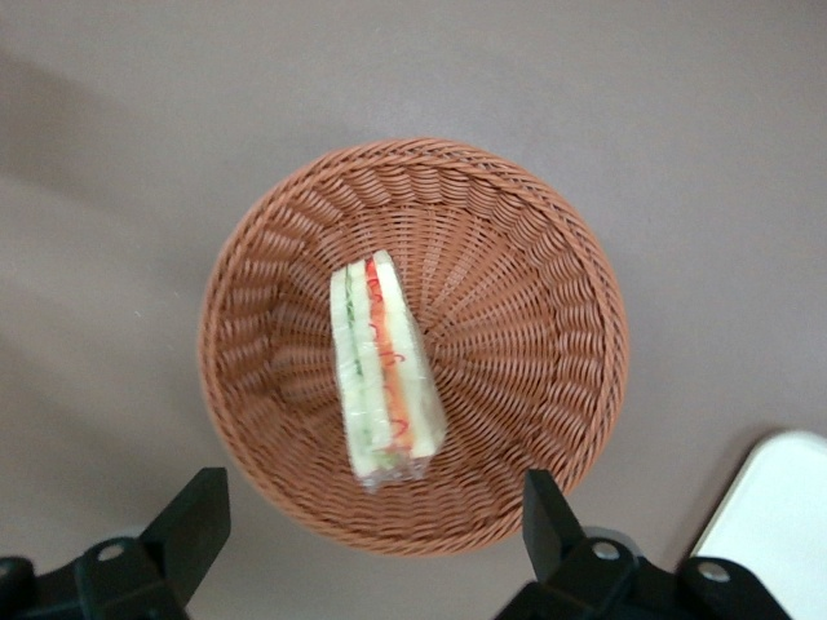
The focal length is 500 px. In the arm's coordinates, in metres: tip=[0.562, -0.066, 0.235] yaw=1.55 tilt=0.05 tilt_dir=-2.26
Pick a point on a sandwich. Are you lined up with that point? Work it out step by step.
Sandwich: at (384, 375)
Spot straight below the gripper: (404, 374)
Offset right in the picture ≈ -0.012 m
Offset up in the picture ≈ 0.000 m
Picture right, in the arm's axes = (cos(yaw), sin(yaw)) = (cos(1.55), sin(1.55)) = (0.021, 1.000)
Picture up, in the arm's axes = (-sin(yaw), cos(yaw)) = (-1.000, 0.021)
Move = offset right × picture right + offset up × picture up = -0.012 × (0.021, 1.000) + 0.000 × (-1.000, 0.021) = (0.000, -0.012) m
Goal = tip + move = (0.562, -0.066) + (0.000, -0.012) = (0.562, -0.078) m
Distance to move = √(0.000² + (-0.012)²) = 0.012 m
Lined up (within 0.02 m)? 0.012 < 0.02, so yes
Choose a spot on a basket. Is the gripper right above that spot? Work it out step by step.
Basket: at (543, 323)
Spot straight below the gripper: (404, 374)
Offset right in the picture ≈ 0.100 m
Offset up in the picture ≈ 0.017 m
Picture right, in the arm's axes = (cos(yaw), sin(yaw)) = (cos(1.55), sin(1.55)) = (0.021, 1.000)
Picture up, in the arm's axes = (-sin(yaw), cos(yaw)) = (-1.000, 0.021)
Move = offset right × picture right + offset up × picture up = 0.100 × (0.021, 1.000) + 0.017 × (-1.000, 0.021) = (-0.015, 0.100) m
Goal = tip + move = (0.562, -0.066) + (-0.015, 0.100) = (0.547, 0.034) m
Distance to move = √((-0.015)² + 0.100²) = 0.101 m
Lined up (within 0.02 m)? 0.101 ≥ 0.02, so no
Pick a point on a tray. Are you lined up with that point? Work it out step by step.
Tray: at (782, 504)
Spot straight below the gripper: (404, 374)
Offset right in the picture ≈ 0.298 m
Offset up in the picture ≈ -0.133 m
Picture right, in the arm's axes = (cos(yaw), sin(yaw)) = (cos(1.55), sin(1.55)) = (0.021, 1.000)
Picture up, in the arm's axes = (-sin(yaw), cos(yaw)) = (-1.000, 0.021)
Move = offset right × picture right + offset up × picture up = 0.298 × (0.021, 1.000) + (-0.133) × (-1.000, 0.021) = (0.139, 0.295) m
Goal = tip + move = (0.562, -0.066) + (0.139, 0.295) = (0.701, 0.229) m
Distance to move = √(0.139² + 0.295²) = 0.326 m
Lined up (within 0.02 m)? 0.326 ≥ 0.02, so no
